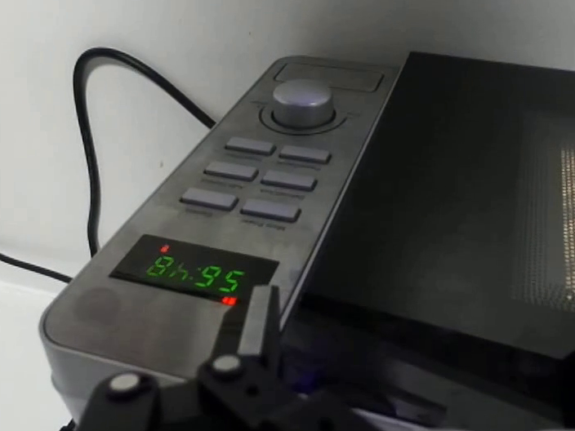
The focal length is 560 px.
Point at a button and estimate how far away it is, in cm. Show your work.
Pixel: (278, 211)
Edges: (243, 205), (298, 214)
Apparent size = sqrt((298 - 243)**2 + (214 - 205)**2) = 56 px
Actual size ~ 2.3 cm
Distance from the camera = focal length * actual size / apparent size = 560 * 2.3 / 56 = 23.0 cm
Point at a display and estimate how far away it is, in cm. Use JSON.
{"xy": [216, 274], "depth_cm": 19.7}
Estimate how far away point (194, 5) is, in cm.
36.3
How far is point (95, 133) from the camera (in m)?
0.46
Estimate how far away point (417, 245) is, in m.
0.21
